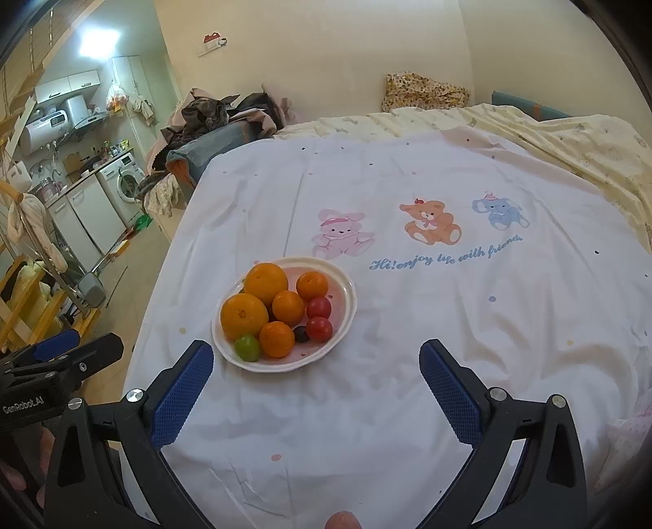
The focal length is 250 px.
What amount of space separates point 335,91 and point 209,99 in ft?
2.984

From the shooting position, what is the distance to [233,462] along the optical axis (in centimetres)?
18.3

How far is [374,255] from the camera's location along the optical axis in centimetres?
38.0

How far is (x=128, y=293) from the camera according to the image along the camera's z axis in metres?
1.336

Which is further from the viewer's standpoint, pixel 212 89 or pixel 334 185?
pixel 212 89

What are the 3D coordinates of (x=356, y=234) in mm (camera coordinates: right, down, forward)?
(71, -64, 433)

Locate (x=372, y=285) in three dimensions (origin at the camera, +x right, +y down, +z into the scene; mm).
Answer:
(77, 21, 339)

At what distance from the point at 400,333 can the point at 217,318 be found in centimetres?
24.1

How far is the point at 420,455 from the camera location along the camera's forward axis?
0.159m

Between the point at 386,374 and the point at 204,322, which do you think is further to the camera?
the point at 204,322

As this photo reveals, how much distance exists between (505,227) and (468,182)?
0.191 metres

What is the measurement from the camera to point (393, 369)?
0.245 m

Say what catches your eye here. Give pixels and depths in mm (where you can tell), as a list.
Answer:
- yellow quilt (570,138)
- green fruit (247,348): 270 mm
- white oval plate (346,285): 333 mm

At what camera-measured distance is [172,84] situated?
2.465 m

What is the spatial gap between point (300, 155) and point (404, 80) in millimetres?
1130

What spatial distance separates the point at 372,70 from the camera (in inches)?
47.52

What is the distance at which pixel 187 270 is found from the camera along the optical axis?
15.62 inches

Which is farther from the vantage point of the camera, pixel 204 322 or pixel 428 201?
pixel 428 201
